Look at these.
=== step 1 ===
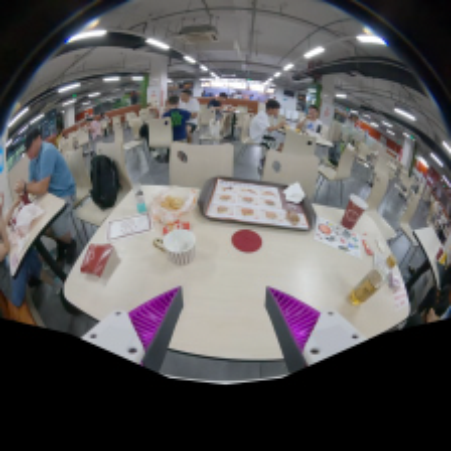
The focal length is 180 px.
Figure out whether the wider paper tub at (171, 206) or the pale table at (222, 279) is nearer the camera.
pale table
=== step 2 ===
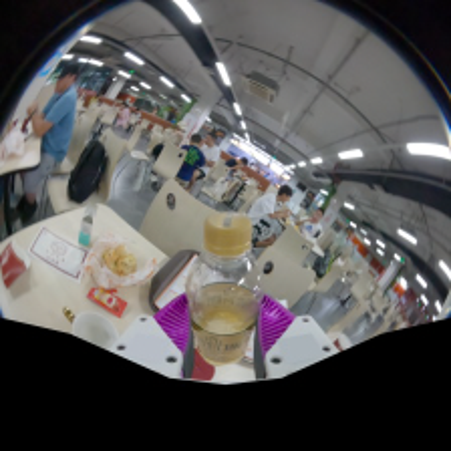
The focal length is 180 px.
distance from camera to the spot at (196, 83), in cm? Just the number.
470.1
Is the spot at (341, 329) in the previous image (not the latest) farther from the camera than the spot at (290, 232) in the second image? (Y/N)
N
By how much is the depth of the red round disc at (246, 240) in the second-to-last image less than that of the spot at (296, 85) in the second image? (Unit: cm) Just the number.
208.8
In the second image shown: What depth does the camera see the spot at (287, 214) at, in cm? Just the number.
230.3
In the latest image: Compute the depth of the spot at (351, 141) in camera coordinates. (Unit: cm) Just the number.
337.8
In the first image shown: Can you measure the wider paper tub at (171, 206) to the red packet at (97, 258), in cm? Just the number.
29.8
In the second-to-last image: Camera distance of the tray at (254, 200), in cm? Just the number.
67.1
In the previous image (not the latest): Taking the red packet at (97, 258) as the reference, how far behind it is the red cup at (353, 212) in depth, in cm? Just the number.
18.8
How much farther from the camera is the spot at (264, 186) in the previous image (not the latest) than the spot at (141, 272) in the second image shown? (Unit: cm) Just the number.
44.1
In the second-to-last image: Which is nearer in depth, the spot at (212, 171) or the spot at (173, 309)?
spot at (173, 309)
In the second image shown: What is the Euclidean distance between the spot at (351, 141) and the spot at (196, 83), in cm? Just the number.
543.1
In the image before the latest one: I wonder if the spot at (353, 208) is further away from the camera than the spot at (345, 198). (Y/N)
N
